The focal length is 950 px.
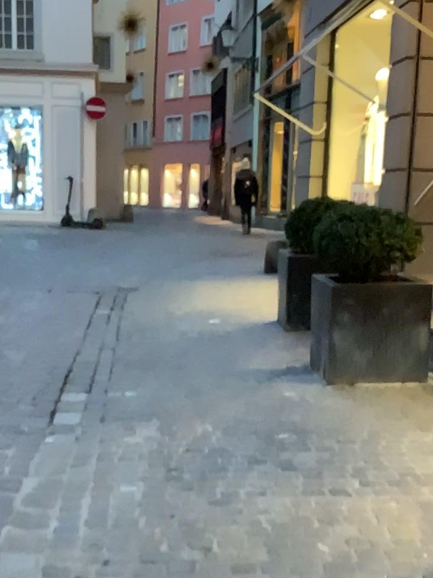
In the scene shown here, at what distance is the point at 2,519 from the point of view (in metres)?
3.31

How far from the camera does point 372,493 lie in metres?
3.65

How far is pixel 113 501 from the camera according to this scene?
139 inches

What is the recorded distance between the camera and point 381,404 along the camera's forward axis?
16.2 feet

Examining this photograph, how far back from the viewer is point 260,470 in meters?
3.91
